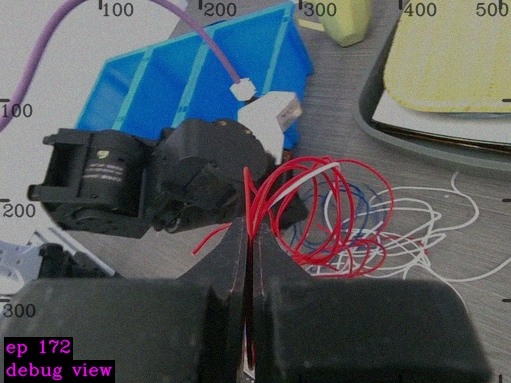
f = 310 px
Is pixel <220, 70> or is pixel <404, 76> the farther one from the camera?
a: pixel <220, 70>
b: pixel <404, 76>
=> a
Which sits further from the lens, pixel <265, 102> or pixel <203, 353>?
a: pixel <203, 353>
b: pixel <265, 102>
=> b
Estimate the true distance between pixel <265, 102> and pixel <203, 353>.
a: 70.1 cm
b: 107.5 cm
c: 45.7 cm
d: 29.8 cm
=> d
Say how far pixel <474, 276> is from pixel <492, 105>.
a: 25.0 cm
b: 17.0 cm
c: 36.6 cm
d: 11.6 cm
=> b
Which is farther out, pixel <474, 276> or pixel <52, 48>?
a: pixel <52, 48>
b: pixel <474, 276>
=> a
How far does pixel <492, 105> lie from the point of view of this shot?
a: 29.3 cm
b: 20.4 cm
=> a
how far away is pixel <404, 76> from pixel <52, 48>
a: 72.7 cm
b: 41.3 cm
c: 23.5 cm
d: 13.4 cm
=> a
